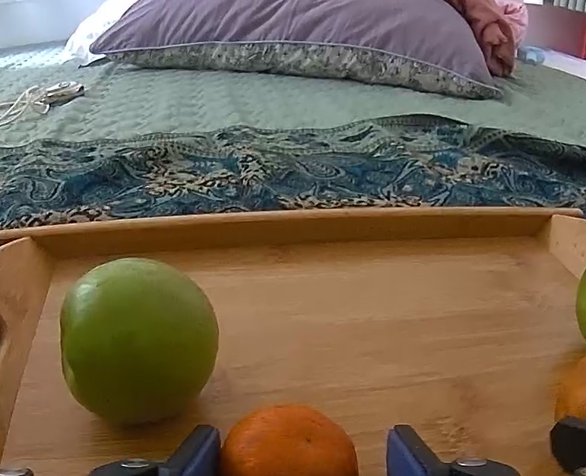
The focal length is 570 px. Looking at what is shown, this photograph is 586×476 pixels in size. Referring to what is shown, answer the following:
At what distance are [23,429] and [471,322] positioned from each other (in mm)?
199

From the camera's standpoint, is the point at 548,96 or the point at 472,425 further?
the point at 548,96

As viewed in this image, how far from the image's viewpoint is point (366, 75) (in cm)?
84.2

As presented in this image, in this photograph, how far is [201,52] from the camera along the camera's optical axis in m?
0.885

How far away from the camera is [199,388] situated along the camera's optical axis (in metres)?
0.185

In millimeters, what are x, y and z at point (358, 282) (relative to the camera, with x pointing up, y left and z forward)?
(-22, -33, 284)

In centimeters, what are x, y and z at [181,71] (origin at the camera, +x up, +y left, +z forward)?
(27.6, 18.3, 89.9)

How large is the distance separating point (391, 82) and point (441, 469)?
31.49 inches

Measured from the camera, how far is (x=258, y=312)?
0.840ft

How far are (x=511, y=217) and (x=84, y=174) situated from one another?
303 mm

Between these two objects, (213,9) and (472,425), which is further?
(213,9)

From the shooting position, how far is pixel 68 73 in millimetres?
920

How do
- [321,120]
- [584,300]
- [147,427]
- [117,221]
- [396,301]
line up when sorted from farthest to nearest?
1. [321,120]
2. [117,221]
3. [396,301]
4. [584,300]
5. [147,427]

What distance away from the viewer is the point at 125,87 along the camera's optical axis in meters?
0.794

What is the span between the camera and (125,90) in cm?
76.7

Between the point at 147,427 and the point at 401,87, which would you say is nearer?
the point at 147,427

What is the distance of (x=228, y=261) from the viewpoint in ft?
0.978

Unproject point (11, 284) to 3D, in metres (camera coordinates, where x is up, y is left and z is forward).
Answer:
(-0.019, 0.132, 0.243)

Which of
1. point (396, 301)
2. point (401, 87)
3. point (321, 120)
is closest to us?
point (396, 301)

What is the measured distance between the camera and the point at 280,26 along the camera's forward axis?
33.73 inches

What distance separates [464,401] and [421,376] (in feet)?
0.071

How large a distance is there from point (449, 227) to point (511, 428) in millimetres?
160

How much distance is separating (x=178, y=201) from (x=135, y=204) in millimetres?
29
